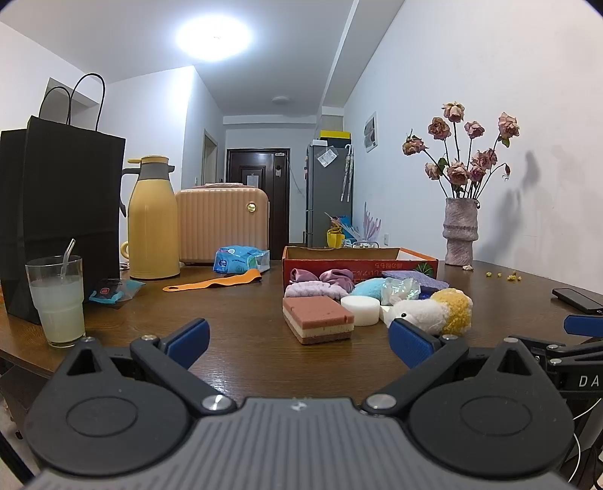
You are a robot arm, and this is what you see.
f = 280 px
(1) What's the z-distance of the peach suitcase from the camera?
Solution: 0.816 meters
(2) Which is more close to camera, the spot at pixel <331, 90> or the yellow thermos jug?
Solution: The yellow thermos jug
